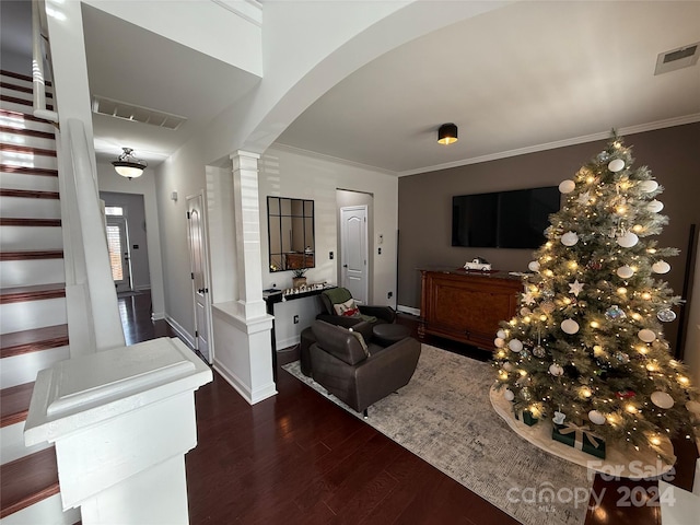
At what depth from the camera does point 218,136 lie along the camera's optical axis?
2760 mm

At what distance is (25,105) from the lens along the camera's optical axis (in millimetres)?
2137

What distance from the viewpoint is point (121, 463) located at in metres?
0.51

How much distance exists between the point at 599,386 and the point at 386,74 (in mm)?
2632

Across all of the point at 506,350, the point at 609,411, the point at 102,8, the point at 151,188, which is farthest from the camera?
the point at 151,188

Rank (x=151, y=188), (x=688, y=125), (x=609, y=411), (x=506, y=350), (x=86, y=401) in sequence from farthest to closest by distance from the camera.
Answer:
1. (x=151, y=188)
2. (x=688, y=125)
3. (x=506, y=350)
4. (x=609, y=411)
5. (x=86, y=401)

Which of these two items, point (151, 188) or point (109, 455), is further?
point (151, 188)

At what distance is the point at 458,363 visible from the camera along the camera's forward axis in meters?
3.42

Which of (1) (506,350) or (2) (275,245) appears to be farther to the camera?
(2) (275,245)

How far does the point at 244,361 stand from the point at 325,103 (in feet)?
8.11

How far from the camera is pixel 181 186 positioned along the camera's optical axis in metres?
3.77

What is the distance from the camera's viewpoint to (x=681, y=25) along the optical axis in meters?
1.62

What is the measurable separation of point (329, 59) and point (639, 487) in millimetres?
3154

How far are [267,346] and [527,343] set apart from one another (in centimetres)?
226

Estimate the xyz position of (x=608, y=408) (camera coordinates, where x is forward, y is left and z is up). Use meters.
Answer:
(1.89, -1.69, -0.96)

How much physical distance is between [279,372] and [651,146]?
4.76m

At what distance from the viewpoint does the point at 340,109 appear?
263cm

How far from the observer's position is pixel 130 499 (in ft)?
1.77

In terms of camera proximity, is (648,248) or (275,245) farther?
(275,245)

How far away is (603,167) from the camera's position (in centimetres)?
202

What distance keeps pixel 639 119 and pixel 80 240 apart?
4677mm

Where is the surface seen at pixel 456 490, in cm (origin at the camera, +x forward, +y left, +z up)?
(179, -66, -141)

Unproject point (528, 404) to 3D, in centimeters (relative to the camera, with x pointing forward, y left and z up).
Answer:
(214, -133, -105)
